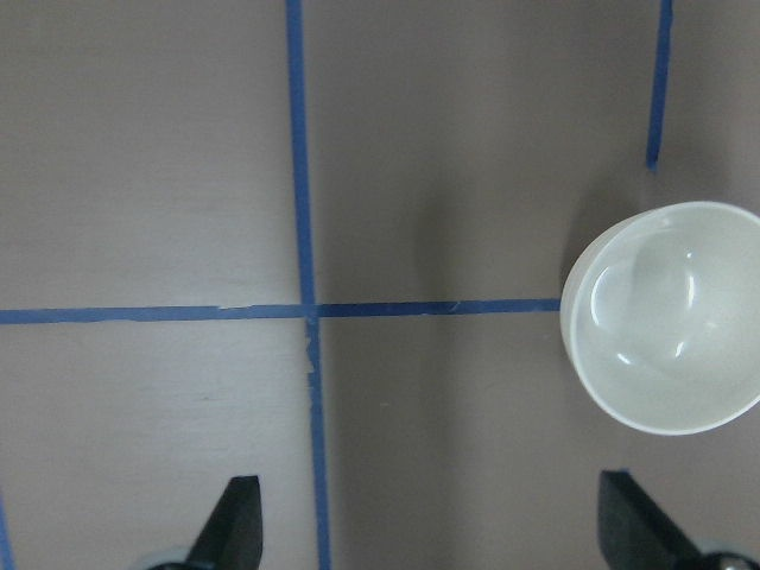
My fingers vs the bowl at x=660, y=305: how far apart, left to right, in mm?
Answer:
To line the gripper up with the bowl at x=660, y=305, it needs to move 188 millimeters to the right.
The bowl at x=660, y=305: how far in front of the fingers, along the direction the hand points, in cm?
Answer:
Along where the gripper points, the separation between its tips and the bowl at x=660, y=305 is 24.7 centimeters.
